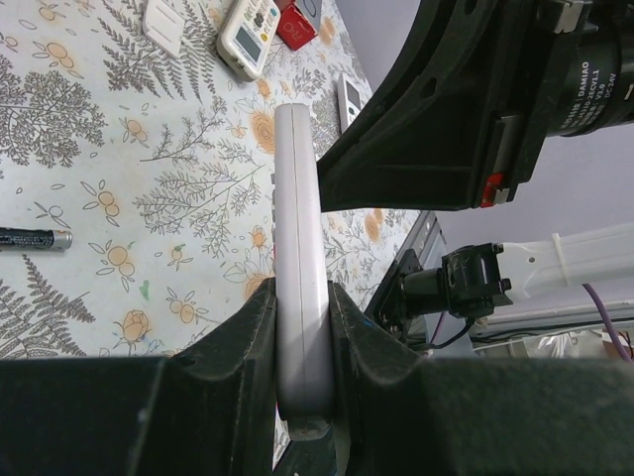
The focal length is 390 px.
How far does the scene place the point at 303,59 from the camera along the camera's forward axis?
1.664 ft

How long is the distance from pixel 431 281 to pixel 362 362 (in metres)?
0.489

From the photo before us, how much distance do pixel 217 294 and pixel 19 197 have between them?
138 millimetres

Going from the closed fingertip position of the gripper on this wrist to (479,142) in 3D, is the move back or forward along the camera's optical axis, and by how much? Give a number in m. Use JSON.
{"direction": "forward", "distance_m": 0.021}

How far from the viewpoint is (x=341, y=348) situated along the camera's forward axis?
0.276ft

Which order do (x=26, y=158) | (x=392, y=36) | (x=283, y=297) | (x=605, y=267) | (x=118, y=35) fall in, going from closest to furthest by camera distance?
(x=283, y=297) → (x=26, y=158) → (x=118, y=35) → (x=605, y=267) → (x=392, y=36)

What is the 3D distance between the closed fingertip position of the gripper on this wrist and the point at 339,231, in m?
0.324

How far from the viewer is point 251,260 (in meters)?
0.332

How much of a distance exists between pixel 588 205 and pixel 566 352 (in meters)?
0.905

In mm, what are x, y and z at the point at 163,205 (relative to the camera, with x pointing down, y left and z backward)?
(-25, 102, -273)

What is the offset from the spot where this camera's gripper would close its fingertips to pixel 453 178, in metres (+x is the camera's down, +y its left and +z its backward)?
(-0.049, -0.072, -0.041)

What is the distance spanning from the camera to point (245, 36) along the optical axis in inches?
14.50

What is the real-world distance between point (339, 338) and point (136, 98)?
26.0 centimetres

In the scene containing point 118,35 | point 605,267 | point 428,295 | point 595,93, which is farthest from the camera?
point 428,295

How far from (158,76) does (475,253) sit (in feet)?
1.329

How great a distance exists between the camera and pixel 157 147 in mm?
281

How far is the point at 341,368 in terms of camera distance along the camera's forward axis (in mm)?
66

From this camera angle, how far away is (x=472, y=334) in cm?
82.7

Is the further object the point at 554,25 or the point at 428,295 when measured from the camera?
the point at 428,295

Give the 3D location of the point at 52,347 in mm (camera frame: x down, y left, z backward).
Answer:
(54, 131, -196)

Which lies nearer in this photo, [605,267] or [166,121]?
[166,121]

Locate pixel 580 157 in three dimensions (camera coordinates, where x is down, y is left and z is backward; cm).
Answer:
(-14.2, -45.7, -64.8)

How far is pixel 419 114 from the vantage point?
0.168m

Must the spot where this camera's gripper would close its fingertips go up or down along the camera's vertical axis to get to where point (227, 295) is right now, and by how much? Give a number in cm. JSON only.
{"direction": "down", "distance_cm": 2.3}

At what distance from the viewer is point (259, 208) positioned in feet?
1.174

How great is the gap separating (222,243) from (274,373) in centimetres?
23.7

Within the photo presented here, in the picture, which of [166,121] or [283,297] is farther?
[166,121]
